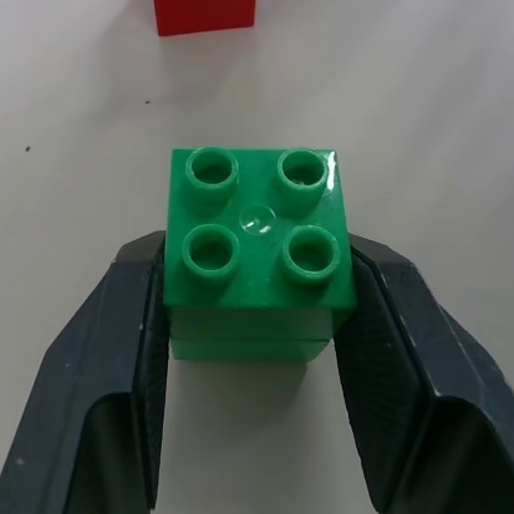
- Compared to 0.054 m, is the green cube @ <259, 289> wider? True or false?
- False.
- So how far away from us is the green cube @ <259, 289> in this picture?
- 7.7 cm.
